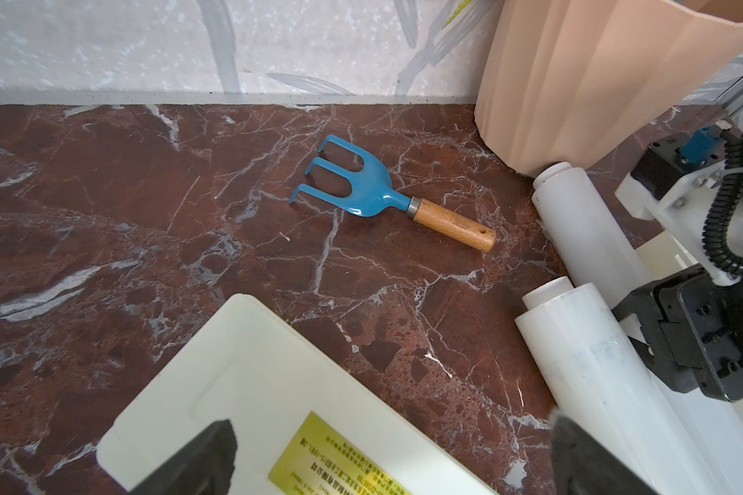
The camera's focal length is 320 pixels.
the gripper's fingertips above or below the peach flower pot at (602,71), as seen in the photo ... below
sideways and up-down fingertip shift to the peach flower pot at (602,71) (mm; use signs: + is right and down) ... (165, -96)
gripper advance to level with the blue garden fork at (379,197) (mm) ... 227
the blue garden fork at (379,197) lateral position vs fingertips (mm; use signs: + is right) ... -9
